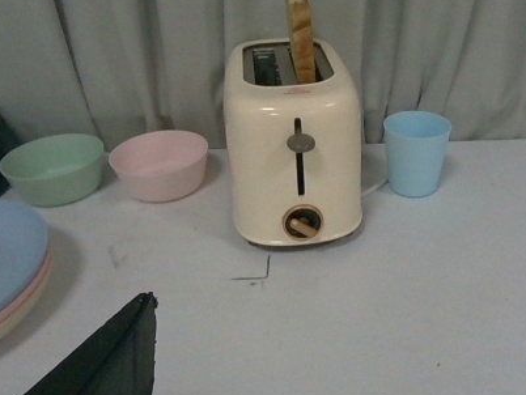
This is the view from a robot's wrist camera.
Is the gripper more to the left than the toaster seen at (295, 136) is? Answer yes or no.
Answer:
No
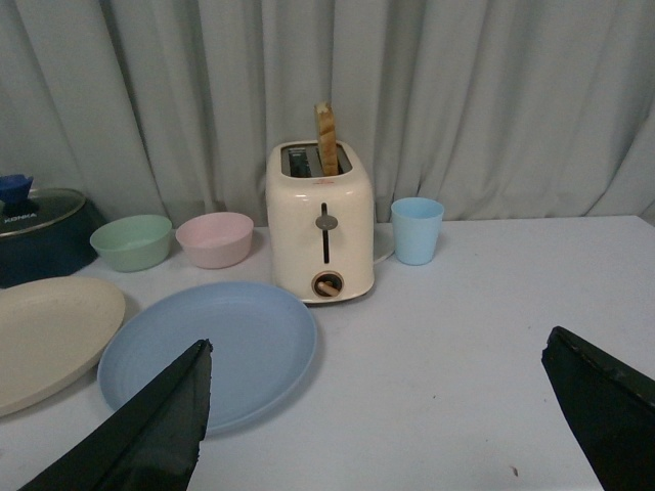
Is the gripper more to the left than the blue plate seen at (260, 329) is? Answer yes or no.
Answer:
No
